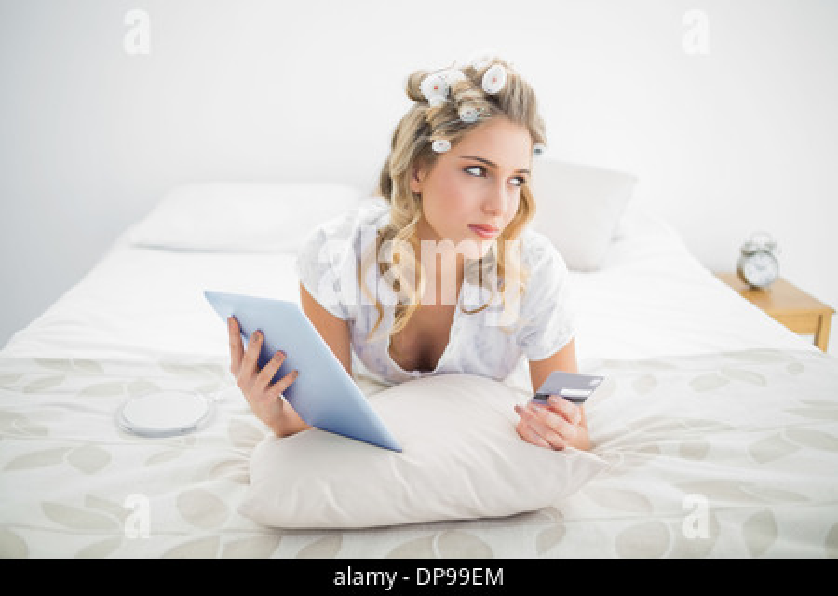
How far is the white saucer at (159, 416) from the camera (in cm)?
111.1
